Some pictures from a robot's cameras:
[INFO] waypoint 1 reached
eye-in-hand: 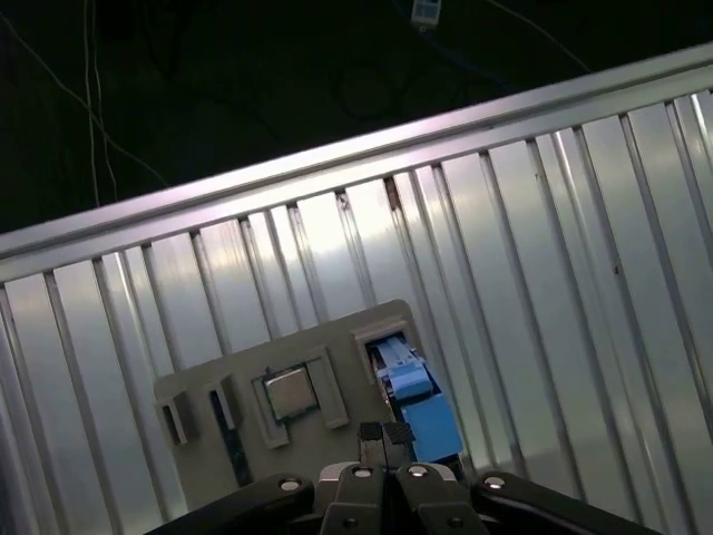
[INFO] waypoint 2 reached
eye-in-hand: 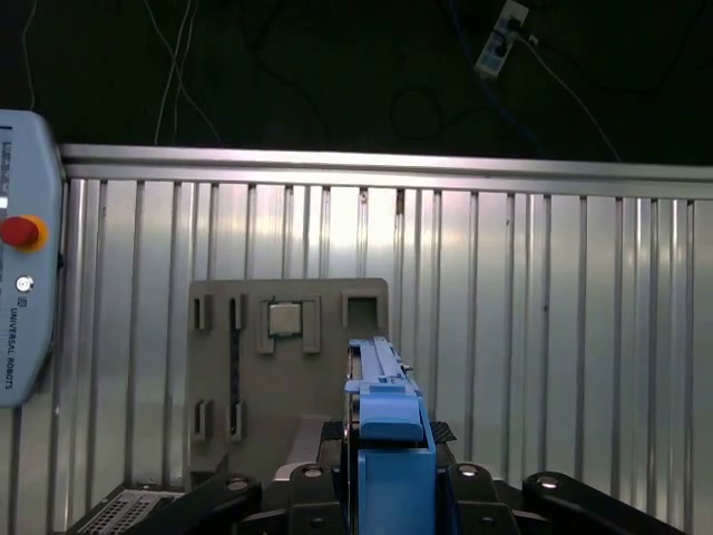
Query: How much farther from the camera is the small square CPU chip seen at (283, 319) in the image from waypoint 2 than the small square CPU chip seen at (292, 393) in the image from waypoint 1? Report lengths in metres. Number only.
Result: 0.122
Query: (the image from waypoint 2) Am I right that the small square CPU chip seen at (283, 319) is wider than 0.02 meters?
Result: yes
